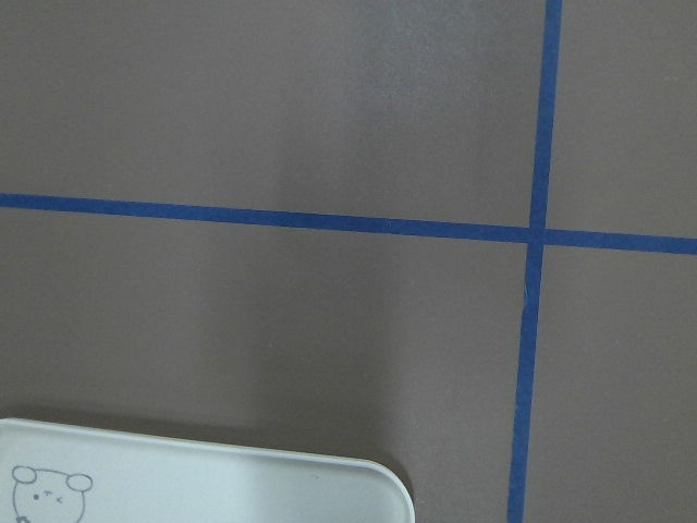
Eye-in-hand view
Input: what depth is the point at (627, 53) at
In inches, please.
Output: Its depth is about 12.3 inches.
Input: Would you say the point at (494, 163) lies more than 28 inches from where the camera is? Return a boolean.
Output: False
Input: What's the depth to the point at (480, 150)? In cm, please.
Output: Maybe 32.2 centimeters.
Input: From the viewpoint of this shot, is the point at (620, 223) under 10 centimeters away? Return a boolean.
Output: False
